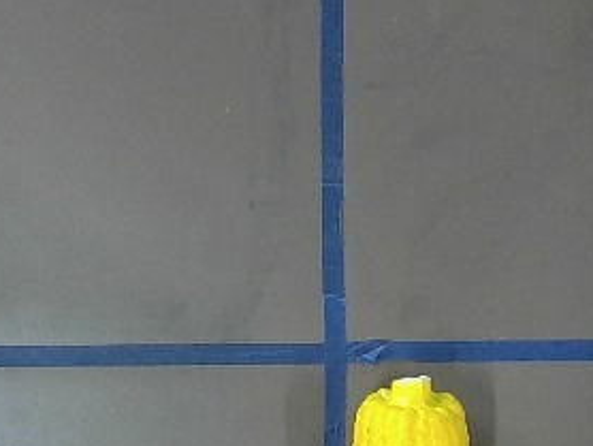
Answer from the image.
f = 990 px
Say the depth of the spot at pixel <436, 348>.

Seen from the camera, the spot at pixel <436, 348> lies at a depth of 45.0 centimetres.

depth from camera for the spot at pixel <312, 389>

The camera sees the spot at pixel <312, 389> at a depth of 45.2 centimetres.

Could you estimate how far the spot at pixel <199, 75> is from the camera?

The camera is separated from the spot at pixel <199, 75> by 44.3 centimetres.

